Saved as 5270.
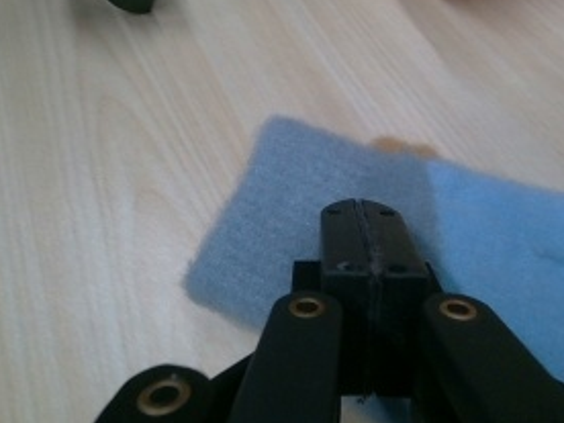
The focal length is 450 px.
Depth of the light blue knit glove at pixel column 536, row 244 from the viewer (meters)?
0.111 m
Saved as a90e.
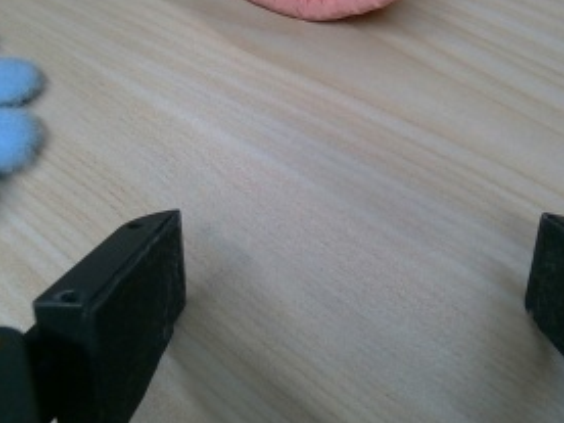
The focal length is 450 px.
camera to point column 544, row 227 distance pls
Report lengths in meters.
0.079 m
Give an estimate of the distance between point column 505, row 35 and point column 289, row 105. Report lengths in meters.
0.078 m
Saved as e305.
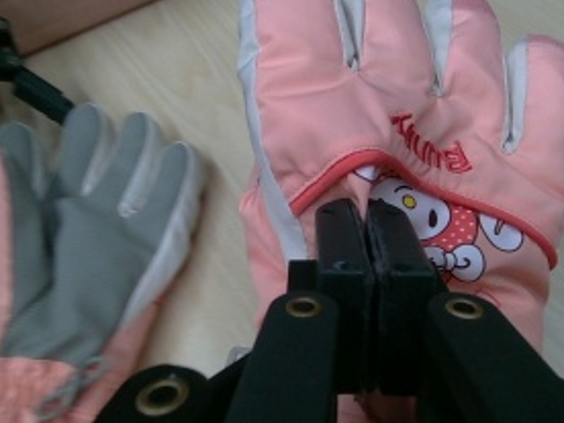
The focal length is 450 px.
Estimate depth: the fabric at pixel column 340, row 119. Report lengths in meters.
0.111 m
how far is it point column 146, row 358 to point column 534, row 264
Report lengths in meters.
0.173 m
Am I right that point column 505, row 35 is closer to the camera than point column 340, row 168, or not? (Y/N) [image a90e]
N
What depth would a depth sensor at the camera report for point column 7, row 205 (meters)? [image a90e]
0.121 m
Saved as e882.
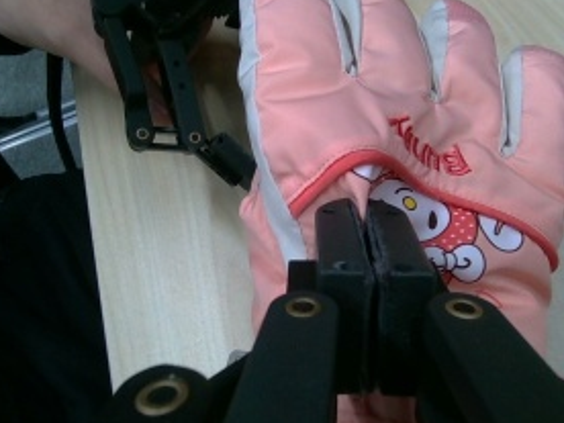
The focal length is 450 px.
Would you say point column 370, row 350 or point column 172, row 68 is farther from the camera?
point column 172, row 68
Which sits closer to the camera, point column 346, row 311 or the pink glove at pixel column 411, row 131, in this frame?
point column 346, row 311
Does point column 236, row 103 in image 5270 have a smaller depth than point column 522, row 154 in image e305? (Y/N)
N
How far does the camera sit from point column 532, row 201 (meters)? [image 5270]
0.115 m
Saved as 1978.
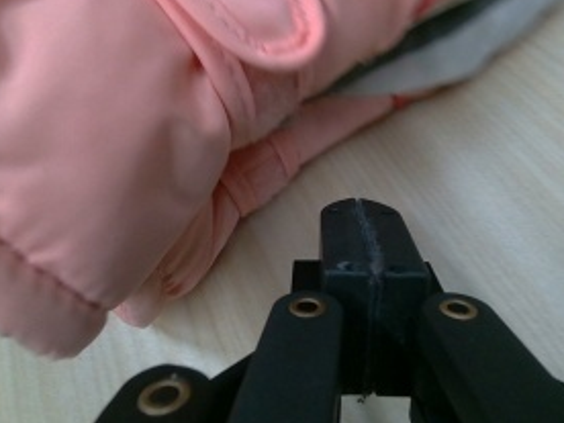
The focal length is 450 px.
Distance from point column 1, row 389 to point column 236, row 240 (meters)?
0.082 m
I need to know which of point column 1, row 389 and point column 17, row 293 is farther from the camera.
point column 1, row 389
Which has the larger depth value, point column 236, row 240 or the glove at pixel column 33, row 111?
point column 236, row 240
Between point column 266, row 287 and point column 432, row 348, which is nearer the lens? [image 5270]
point column 432, row 348
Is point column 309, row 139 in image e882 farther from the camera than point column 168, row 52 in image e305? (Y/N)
N
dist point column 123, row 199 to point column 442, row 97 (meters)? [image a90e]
0.096 m
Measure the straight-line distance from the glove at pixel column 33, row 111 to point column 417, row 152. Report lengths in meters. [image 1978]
0.103 m
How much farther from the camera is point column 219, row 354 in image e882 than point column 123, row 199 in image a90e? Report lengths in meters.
0.081 m
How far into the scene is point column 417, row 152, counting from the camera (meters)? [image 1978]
0.137 m
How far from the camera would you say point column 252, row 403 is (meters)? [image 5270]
0.052 m
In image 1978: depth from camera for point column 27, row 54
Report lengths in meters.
0.089 m
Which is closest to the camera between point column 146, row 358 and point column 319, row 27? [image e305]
point column 319, row 27
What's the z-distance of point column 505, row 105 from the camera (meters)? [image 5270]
0.127 m
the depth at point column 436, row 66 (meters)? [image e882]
0.139 m
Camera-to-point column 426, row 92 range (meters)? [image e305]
0.123 m
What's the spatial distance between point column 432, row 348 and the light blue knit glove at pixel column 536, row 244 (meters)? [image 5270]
0.065 m
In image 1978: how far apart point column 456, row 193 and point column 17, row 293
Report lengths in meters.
0.111 m
